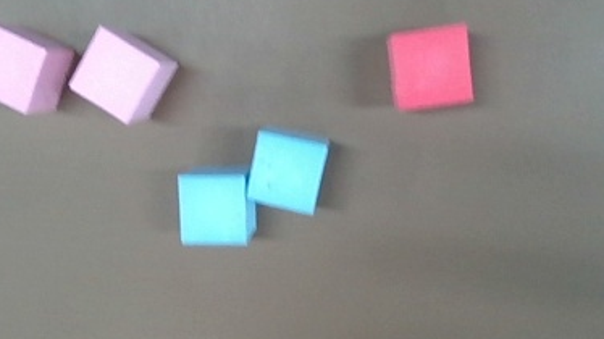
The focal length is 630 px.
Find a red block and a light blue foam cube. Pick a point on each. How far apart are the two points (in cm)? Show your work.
Red block: at (428, 58), depth ~ 50.6 cm
Light blue foam cube: at (289, 160), depth ~ 53.7 cm
Difference in the image plane ~ 13.8 cm
Depth difference = 53.7 - 50.6 = 3.1 cm
Total distance = sqrt(difference in the image plane**2 + depth difference**2) = sqrt(13.8**2 + 3.1**2) = 14.1 cm
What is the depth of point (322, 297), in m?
0.62
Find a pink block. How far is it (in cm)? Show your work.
Location: (125, 75)
Edges: (104, 107), (141, 42)
Size in the image = sqrt((141 - 104)**2 + (107 - 42)**2) = 75 px
Actual size ~ 6.6 cm
Depth = focal length * actual size / size in the image = 630 * 6.6 / 75 = 55.4 cm
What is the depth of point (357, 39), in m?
0.57
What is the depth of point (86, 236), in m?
0.63
